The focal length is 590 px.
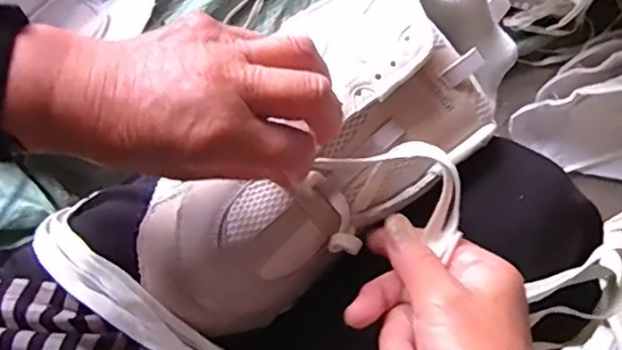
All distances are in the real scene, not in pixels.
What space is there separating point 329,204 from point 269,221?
0.117 ft

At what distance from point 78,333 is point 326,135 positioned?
0.589 ft

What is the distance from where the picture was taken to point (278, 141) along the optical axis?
0.262 m

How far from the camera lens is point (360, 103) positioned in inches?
12.43

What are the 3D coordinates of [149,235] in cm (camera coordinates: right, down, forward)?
(-9.6, 3.6, 35.6)

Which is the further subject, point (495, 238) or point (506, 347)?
point (495, 238)

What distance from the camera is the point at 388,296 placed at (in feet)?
1.023

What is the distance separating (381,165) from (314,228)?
0.052 metres

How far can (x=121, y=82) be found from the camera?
0.259 meters

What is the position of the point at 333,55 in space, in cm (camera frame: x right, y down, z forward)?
(1.2, -6.6, 32.3)

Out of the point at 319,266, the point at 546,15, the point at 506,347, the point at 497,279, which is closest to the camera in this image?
the point at 506,347

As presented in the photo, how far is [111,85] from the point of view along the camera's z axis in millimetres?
259

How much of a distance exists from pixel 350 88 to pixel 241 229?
3.78 inches

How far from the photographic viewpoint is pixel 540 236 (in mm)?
329

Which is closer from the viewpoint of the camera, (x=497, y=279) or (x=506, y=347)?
(x=506, y=347)

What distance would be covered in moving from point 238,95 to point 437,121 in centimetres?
12.9

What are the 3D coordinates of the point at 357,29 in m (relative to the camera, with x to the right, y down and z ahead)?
(0.026, -0.082, 0.330)

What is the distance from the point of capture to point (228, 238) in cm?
31.9

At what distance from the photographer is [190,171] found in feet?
0.934

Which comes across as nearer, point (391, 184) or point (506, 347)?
point (506, 347)

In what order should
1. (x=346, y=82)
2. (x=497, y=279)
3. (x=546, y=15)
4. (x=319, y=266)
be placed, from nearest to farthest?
(x=497, y=279), (x=346, y=82), (x=319, y=266), (x=546, y=15)

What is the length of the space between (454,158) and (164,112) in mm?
167

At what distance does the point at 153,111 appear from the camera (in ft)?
0.826
